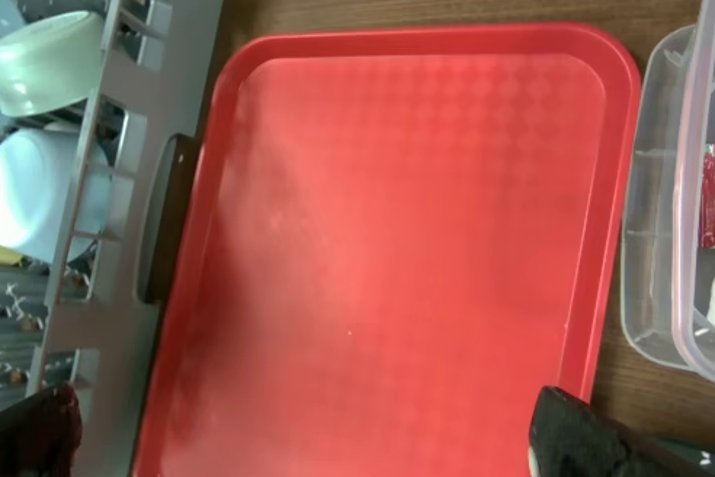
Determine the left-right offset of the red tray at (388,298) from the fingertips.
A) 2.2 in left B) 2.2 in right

B

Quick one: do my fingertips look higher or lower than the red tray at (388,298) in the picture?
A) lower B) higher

A

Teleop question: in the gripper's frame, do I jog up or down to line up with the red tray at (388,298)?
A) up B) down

B

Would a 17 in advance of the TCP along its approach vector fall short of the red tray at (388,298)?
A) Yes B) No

B

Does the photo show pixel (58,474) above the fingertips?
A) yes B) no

B

